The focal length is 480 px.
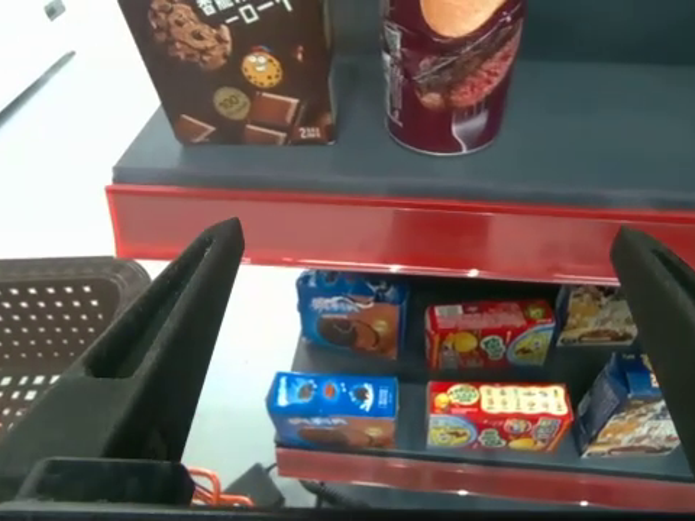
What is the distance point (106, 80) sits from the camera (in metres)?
2.016

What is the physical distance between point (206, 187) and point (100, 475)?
0.676 ft

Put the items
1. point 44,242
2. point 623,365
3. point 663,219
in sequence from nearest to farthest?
point 663,219 → point 623,365 → point 44,242

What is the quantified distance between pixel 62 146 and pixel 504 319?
1.764m

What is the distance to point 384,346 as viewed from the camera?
0.613 meters

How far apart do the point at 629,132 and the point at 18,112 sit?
87.48 inches

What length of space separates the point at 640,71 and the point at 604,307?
332 millimetres

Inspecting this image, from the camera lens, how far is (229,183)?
25.4 centimetres

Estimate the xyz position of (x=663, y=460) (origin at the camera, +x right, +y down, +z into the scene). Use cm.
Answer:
(36.0, 22.9, 50.5)

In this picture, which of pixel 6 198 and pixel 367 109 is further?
pixel 6 198

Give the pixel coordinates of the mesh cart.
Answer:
(13, 313)

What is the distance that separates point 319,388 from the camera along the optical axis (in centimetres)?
51.8

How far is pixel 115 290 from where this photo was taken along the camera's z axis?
292 mm

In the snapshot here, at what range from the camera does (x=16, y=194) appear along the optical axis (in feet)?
5.376

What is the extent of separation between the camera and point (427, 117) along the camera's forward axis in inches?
9.25

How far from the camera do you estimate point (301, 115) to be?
25.0cm

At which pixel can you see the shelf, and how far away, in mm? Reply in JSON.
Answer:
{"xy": [679, 130], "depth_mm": 263}

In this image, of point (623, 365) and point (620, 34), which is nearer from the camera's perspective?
point (620, 34)

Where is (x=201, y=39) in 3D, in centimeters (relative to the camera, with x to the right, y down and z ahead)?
(-6.6, -10.0, 22.3)
